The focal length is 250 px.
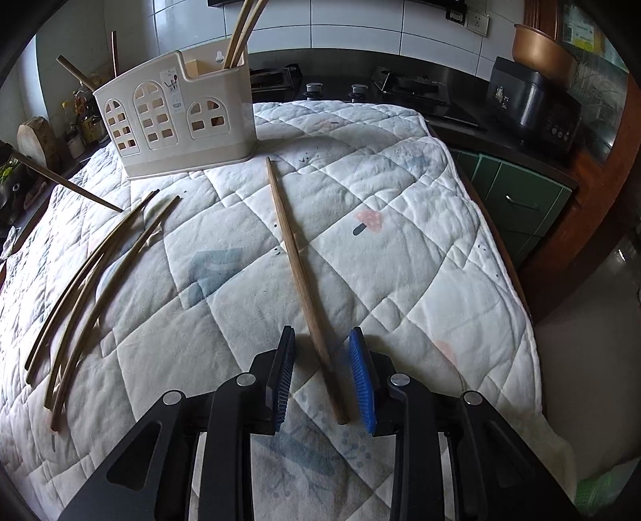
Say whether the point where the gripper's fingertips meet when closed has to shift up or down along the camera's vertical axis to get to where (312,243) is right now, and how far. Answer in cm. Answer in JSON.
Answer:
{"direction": "up", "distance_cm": 5.7}

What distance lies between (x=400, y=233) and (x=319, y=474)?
16.1cm

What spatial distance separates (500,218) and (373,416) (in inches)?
28.52

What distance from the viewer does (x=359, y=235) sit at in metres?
0.172

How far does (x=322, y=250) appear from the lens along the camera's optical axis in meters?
0.164

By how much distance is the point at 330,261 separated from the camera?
15.9cm

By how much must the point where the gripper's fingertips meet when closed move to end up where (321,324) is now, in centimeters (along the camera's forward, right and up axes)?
(0.4, 0.0, 0.8)

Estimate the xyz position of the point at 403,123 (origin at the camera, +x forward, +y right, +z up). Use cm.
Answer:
(31.3, 12.9, 23.0)

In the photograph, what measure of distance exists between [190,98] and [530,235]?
2.981ft

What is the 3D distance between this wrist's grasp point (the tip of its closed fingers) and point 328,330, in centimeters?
0.7

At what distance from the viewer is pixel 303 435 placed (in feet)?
0.323

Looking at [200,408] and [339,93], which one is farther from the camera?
[339,93]

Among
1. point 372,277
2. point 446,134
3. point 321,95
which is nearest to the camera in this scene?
point 372,277

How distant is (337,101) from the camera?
37.9 centimetres

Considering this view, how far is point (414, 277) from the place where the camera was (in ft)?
0.495

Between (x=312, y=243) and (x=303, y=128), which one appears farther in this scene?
(x=303, y=128)

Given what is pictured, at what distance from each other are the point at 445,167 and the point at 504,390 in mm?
231

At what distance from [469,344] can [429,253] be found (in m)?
0.070

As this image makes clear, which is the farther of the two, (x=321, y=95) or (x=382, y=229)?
(x=321, y=95)

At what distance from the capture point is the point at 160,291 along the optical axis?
146 millimetres

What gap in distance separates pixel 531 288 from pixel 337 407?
98.7cm

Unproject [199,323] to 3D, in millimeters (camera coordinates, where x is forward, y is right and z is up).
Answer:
(133, -72, -30)

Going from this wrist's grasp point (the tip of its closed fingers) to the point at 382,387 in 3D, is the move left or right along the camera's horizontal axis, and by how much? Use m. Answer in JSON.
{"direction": "right", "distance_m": 0.021}

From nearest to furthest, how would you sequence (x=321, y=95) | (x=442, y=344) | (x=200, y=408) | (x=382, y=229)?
(x=200, y=408)
(x=442, y=344)
(x=382, y=229)
(x=321, y=95)

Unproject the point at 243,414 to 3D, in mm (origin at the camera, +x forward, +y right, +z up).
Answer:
(62, -23, -42)

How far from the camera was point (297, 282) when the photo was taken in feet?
0.482

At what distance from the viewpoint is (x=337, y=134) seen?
0.278m
